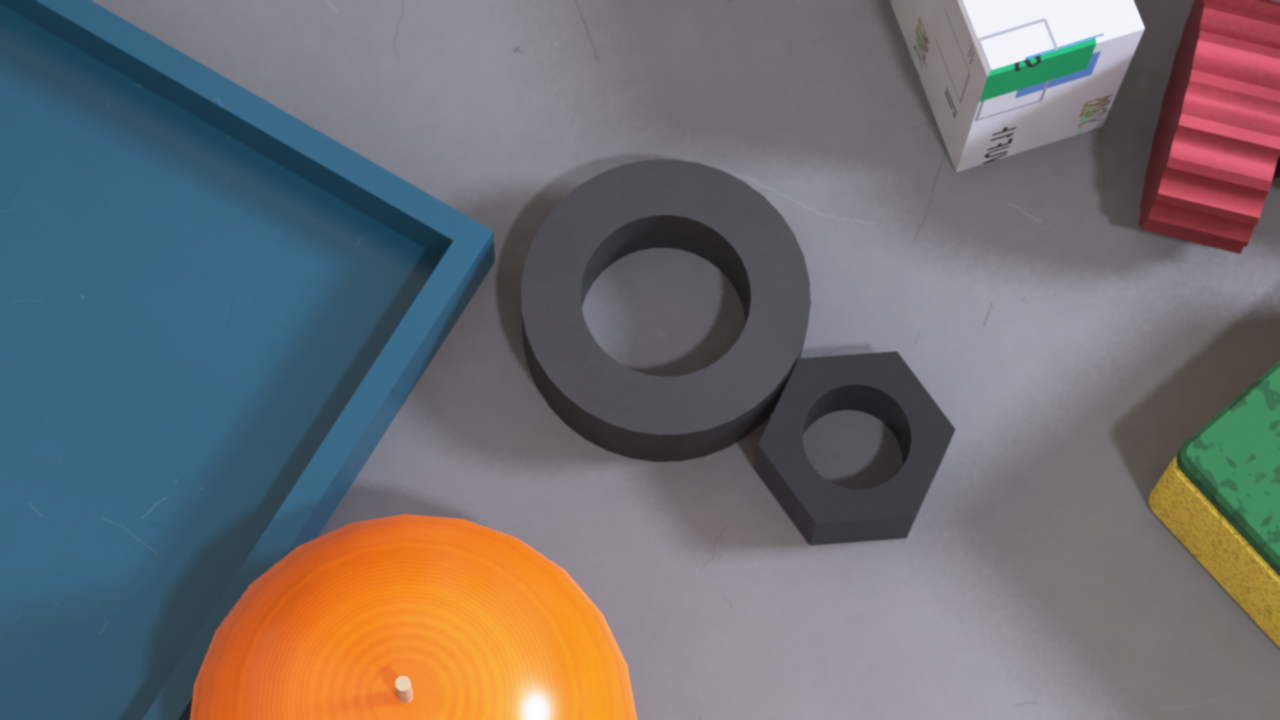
the nut near 877,397–the spot at pixel 878,460 distance - 15 mm
camera depth of the nut near 877,397 - 639 mm
direct distance the spot at pixel 240,222–the spot at pixel 419,673 - 130 mm
the spot at pixel 419,673 depth from viewpoint - 560 mm
Euclidean the spot at pixel 68,321–the spot at pixel 1131,716 - 215 mm
